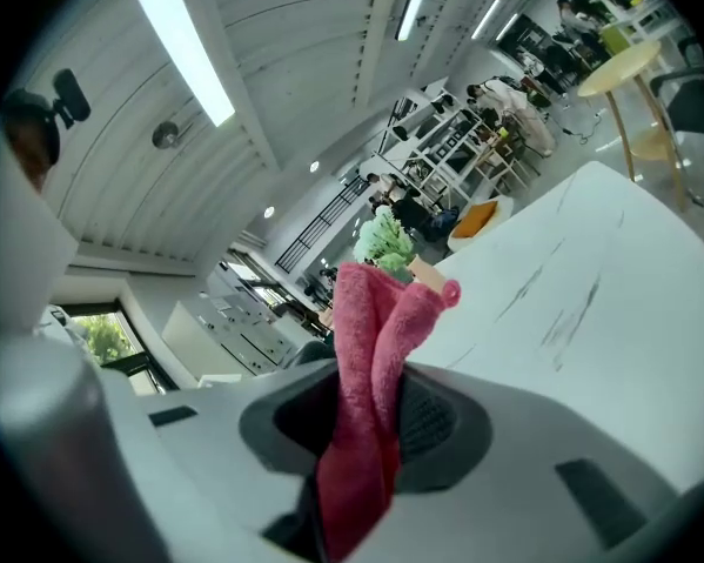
* **camera proximity the point at (430,302) vs the point at (226,279):** The point at (430,302)
* **viewer distance to the point at (414,402):** 74 millimetres
* **Euclidean distance the point at (414,402) to the point at (226,279):** 3786 millimetres
* **depth order the point at (411,154) vs the point at (518,292) - farther:** The point at (411,154)
* **farthest of the point at (337,370) and the point at (310,146):** The point at (310,146)
